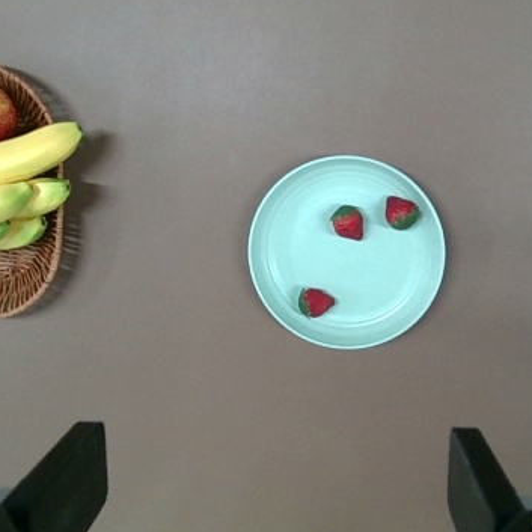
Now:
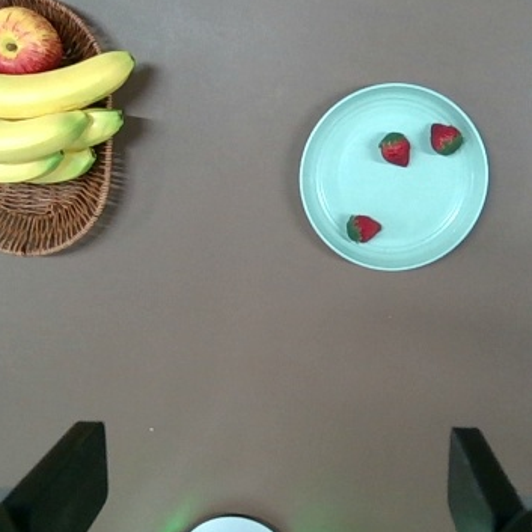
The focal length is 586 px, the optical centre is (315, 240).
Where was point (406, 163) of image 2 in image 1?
[359, 237]
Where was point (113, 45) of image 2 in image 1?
[69, 114]
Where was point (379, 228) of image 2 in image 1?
[332, 302]
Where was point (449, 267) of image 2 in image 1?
[408, 345]
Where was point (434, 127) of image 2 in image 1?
[390, 200]
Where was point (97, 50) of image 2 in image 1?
[48, 120]
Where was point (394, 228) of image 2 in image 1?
[348, 303]
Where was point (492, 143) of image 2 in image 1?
[451, 218]
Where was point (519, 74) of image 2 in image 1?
[480, 146]
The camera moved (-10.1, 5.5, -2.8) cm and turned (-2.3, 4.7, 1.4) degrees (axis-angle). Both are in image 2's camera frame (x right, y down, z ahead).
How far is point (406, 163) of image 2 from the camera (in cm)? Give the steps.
Same point in image 1: (359, 237)
Lens distortion: small
Corrected for the turn = (359, 237) rotated by (2.3, -4.7, -1.4) degrees = (310, 213)
Parallax in x = 310 - 406 = -96 px
Pixels from centre = 310 - 315 = -5 px
Depth = (focal length · move right - pixels from centre · move ahead) / parallax = (586 · (-10.1) - (-5) · (-2.8)) / (-96) = (-5918.6 - 14) / (-96) = -5932.6 / (-96) = 61.8 cm
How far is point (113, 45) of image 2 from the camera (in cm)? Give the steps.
Same point in image 1: (69, 114)
Lens distortion: small
Corrected for the turn = (69, 114) rotated by (2.3, -4.7, -1.4) degrees = (4, 91)
Parallax in x = 4 - 113 = -109 px
Pixels from centre = 4 - 315 = -311 px
Depth = (focal length · move right - pixels from centre · move ahead) / parallax = (586 · (-10.1) - (-311) · (-2.8)) / (-109) = (-5918.6 - 870.8) / (-109) = -6789.4 / (-109) = 62.3 cm
